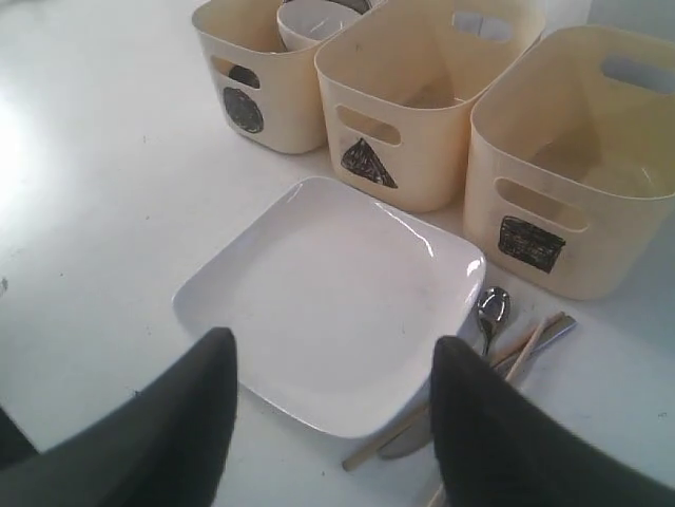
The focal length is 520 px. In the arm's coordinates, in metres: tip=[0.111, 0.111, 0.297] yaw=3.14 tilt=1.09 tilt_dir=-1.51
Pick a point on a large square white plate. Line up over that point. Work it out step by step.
Large square white plate: pixel (339, 290)
Going straight down, the gripper lands: below the image
Offset right in the image ≈ -0.024 m
Offset up in the image ≈ 0.232 m
Image right, in the arm's axes = (cos(yaw), sin(yaw)) = (cos(3.14), sin(3.14)) = (-1.000, 0.002)
Image up, in the arm's axes = (-sin(yaw), cos(yaw)) = (-0.002, -1.000)
Move = offset right * image right + offset up * image up = -0.024 * (-1.000, 0.002) + 0.232 * (-0.002, -1.000) = (0.024, -0.232) m
Goal = tip + move = (0.111, 0.111) + (0.024, -0.232) = (0.135, -0.121) m
Length of the move = sqrt(0.024^2 + (-0.232)^2) = 0.233 m
Lined up before the move (within 0.02 m)? 0.233 >= 0.02, so no
